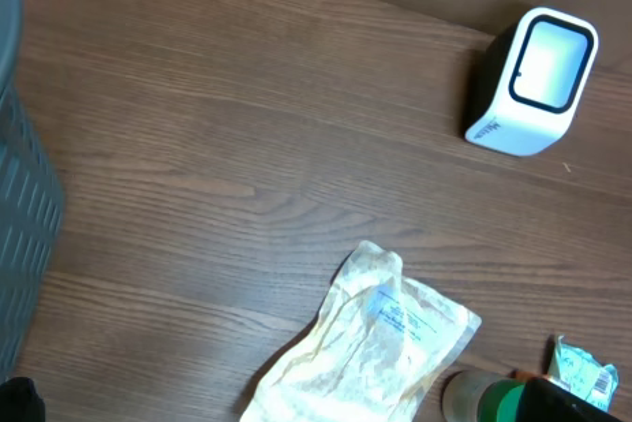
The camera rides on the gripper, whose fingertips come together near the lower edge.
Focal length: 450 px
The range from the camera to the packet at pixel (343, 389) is 41 centimetres.
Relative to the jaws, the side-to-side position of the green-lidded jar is 20 centimetres right.
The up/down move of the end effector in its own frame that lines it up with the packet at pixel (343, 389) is 23 centimetres down.
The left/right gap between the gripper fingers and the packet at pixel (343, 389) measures 8 centimetres right.
